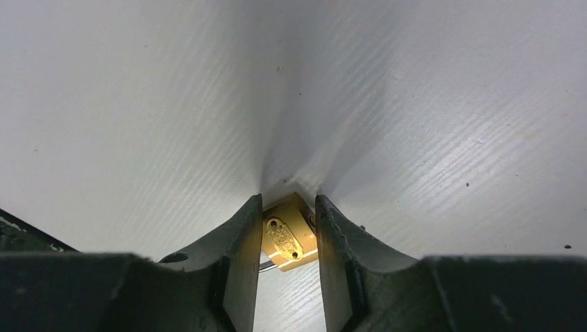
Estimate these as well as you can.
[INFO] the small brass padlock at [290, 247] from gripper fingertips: 26 mm
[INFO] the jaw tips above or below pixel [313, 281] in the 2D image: above
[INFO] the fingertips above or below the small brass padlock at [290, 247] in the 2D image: above
